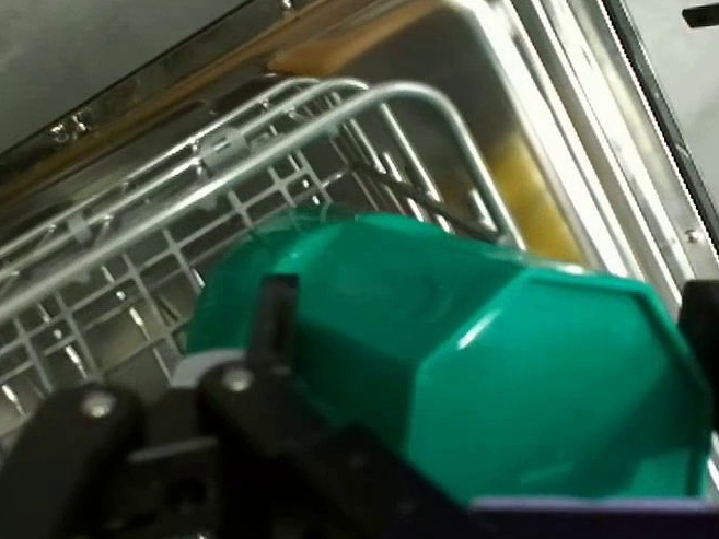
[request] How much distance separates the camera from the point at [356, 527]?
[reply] 8.4 cm
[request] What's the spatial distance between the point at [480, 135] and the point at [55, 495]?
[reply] 32.6 cm
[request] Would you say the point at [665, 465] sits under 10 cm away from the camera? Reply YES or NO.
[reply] NO
